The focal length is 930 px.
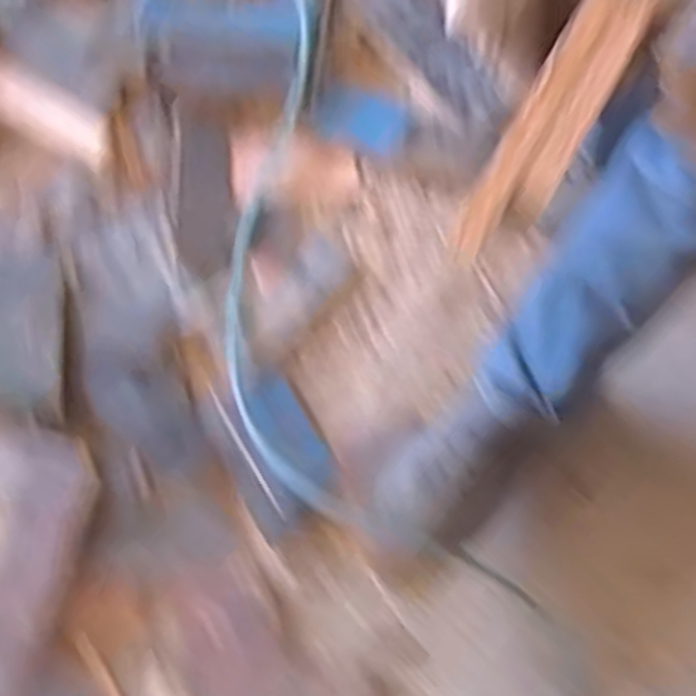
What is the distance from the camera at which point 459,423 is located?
0.943 m

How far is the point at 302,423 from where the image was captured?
1043 mm

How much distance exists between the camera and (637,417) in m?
1.024

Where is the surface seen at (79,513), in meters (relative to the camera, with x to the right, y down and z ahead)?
(-0.291, 0.180, 1.003)

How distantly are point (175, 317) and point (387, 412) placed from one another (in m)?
0.269

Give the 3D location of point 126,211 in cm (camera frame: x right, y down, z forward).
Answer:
(-26.5, -16.2, 112.3)

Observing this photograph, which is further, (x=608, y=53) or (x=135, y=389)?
(x=135, y=389)

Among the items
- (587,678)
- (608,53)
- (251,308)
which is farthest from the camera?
(251,308)

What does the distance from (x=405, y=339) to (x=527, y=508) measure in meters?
0.236

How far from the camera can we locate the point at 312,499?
101.5cm

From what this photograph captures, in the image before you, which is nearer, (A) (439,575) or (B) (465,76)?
(A) (439,575)

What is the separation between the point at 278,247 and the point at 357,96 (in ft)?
0.757

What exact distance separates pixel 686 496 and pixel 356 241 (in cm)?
47.3

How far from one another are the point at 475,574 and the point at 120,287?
0.520 m

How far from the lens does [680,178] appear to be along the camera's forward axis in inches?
26.21

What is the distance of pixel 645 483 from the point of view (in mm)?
1009

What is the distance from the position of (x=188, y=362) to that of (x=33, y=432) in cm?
18.3

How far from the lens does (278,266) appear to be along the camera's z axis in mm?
1072

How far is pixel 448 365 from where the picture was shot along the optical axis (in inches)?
41.82

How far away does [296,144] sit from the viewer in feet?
3.735

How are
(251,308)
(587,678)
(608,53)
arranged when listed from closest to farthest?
(608,53)
(587,678)
(251,308)

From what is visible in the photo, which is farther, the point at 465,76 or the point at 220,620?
the point at 465,76

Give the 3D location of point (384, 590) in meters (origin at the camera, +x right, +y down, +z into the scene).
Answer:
(0.040, 0.264, 0.991)
